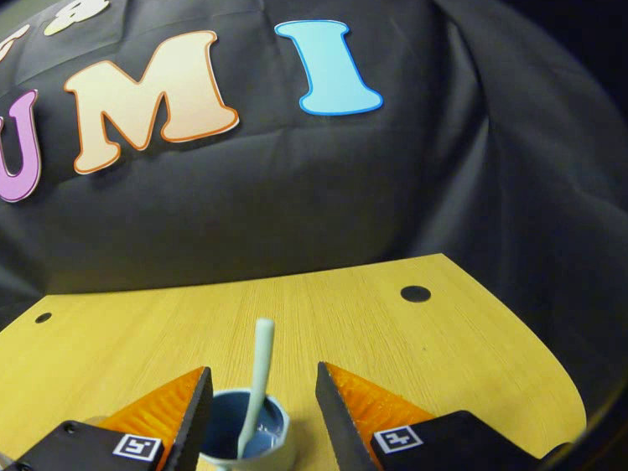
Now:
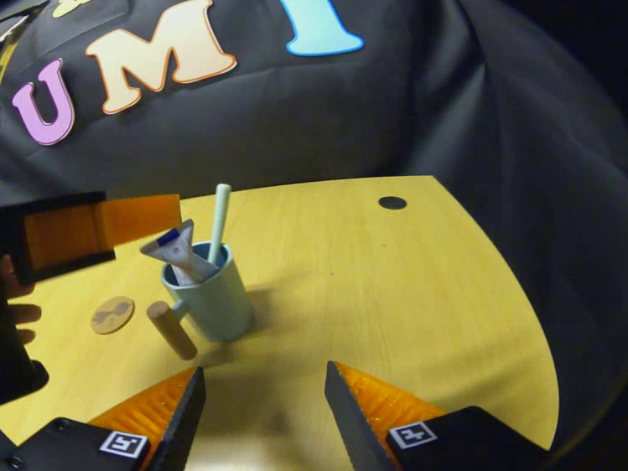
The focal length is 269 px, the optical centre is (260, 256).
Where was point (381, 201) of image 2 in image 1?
[402, 293]
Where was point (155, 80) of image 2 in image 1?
[140, 134]
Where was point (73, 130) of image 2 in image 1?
[38, 188]
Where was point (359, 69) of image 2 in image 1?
[375, 133]
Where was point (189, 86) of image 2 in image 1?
[179, 147]
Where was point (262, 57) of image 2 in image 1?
[269, 114]
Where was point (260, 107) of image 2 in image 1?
[263, 181]
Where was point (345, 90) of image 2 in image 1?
[358, 162]
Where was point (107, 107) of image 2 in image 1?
[79, 165]
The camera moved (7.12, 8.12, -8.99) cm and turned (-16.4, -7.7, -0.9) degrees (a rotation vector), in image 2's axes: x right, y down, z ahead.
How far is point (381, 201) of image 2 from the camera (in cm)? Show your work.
In image 1: (402, 293)
Lens distortion: too large to triangulate
Depth by eye ≈ 48.8 cm
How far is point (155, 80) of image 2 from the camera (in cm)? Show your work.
In image 1: (140, 134)
Lens distortion: too large to triangulate
Depth by eye ≈ 46.6 cm
